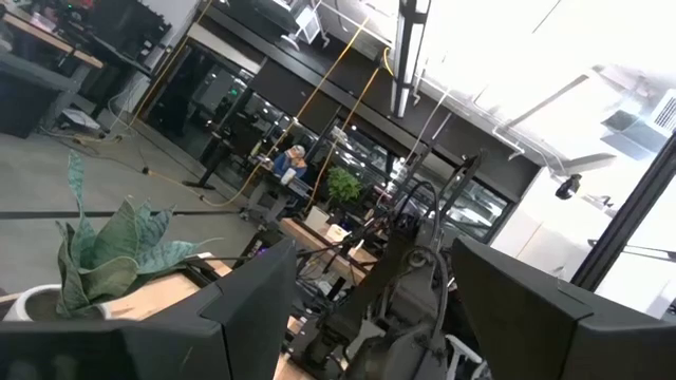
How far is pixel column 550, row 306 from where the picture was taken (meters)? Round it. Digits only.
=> 0.06
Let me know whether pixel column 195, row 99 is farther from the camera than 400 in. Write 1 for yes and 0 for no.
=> 0
